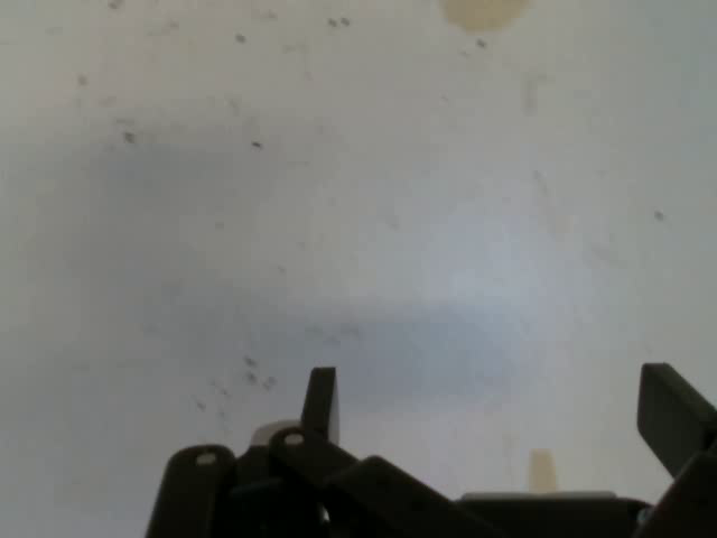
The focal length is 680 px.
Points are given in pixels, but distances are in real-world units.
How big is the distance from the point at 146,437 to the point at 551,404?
161 millimetres

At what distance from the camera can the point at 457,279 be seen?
0.922 feet

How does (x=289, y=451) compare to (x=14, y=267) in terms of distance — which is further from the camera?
(x=14, y=267)

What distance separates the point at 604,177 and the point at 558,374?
0.09 m

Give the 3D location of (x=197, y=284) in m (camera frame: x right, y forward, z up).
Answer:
(-0.068, 0.286, -0.007)

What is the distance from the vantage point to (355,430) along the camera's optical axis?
0.879ft

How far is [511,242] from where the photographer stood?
11.17 inches

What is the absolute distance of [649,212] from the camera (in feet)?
0.93

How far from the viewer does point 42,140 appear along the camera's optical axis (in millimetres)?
306

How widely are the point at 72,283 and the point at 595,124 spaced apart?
0.767 feet

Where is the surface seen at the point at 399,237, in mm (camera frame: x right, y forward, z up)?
(17, 287, 13)

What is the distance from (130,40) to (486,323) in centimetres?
20.7

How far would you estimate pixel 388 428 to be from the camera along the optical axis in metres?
0.27

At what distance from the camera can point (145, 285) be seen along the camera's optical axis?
0.29 metres

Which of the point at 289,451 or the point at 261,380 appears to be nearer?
the point at 289,451

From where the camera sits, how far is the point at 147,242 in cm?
29.2

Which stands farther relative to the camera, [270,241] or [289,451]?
[270,241]

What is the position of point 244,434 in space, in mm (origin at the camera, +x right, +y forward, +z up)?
(-45, 270, -66)

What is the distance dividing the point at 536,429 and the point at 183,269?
15.8cm

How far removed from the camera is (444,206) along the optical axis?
0.29 metres

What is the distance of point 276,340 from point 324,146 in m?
0.09
